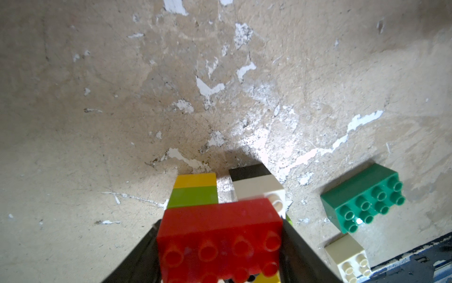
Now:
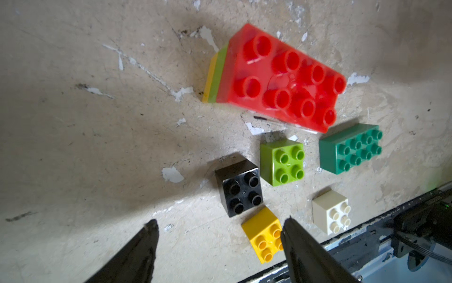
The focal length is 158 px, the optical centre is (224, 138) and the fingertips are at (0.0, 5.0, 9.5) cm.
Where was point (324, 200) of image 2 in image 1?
[337, 249]
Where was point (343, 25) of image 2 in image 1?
[327, 75]
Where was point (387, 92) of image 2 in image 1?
[418, 114]
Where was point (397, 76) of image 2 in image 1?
[432, 90]
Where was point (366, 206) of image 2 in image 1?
[405, 237]
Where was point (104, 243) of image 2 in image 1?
out of view
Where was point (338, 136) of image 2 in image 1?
[341, 193]
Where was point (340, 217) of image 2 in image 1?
[357, 268]
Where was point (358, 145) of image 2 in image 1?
[365, 205]
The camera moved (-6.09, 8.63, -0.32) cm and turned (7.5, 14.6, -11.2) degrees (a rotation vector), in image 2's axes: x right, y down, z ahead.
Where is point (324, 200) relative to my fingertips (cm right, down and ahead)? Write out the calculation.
In image 1: (337, 249)
Lens distortion: small
With the camera's turn undone = (337, 249) rotated by (-7.5, -14.6, 11.2) degrees = (269, 283)
Shift in y = 283 - 200 = 83 px
Pixels from centre = 283 - 138 = 145 px
Depth = (focal length * move down - pixels from centre * move ahead) / shift = (158 * 8.63 - 145 * (-0.32)) / 83 = (1363.54 - (-46.4)) / 83 = 1409.94 / 83 = 17.0 cm
Right of the camera: about 10.8 cm
Down from the camera: about 6.2 cm
From the fingertips = (right, down, depth) - fingertips = (10.8, 6.2, 17.0) - (0.0, 5.0, 9.5) = (10.8, 1.2, 7.5) cm
Is that point where the fingertips would close? no
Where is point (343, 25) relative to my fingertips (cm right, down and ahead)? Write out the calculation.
In image 1: (327, 75)
Lens distortion: small
With the camera's turn undone = (327, 75) rotated by (-7.5, -14.6, 11.2) degrees = (281, 118)
Shift in y = 118 - 25 = 93 px
Pixels from centre = 118 - 138 = -20 px
Depth = (focal length * move down - pixels from centre * move ahead) / shift = (158 * 8.63 - (-20) * (-0.32)) / 93 = (1363.54 - 6.4) / 93 = 1357.14 / 93 = 14.6 cm
Right of the camera: about 11.0 cm
Down from the camera: about -9.8 cm
From the fingertips = (right, down, depth) - fingertips = (11.0, -9.8, 14.6) - (0.0, 5.0, 9.5) = (11.0, -14.8, 5.1) cm
Is that point where the fingertips would close? no
